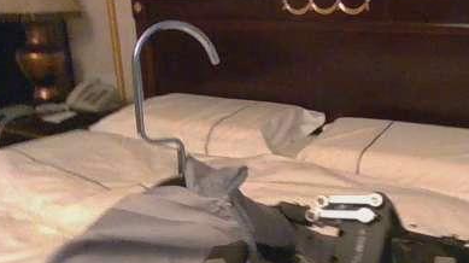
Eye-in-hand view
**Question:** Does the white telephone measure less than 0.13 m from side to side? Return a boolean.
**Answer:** False

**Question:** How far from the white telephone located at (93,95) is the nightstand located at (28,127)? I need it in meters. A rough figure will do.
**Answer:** 0.3

